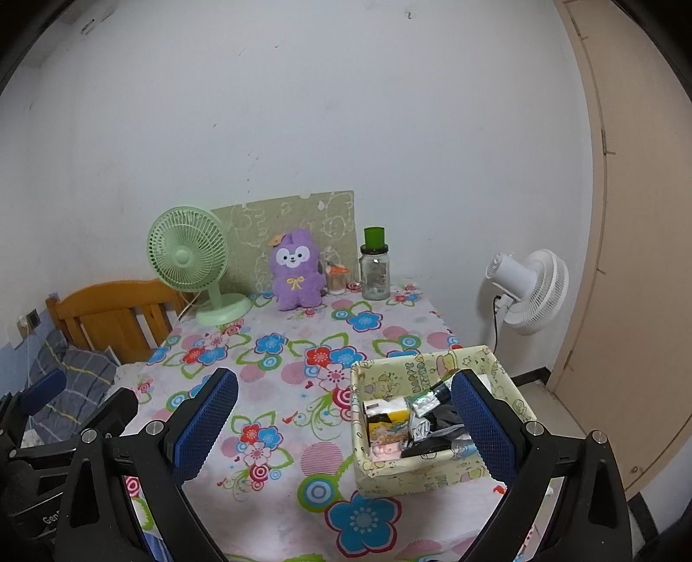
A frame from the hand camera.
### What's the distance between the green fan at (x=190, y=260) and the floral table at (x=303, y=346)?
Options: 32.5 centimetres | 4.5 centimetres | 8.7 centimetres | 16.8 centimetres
32.5 centimetres

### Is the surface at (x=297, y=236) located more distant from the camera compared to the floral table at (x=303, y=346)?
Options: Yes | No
Yes

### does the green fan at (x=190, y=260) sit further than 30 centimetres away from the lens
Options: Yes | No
Yes

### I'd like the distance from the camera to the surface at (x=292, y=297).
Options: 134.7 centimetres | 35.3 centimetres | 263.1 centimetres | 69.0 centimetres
69.0 centimetres

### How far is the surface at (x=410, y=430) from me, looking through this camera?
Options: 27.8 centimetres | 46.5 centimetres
27.8 centimetres

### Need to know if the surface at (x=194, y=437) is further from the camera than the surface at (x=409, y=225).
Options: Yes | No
No

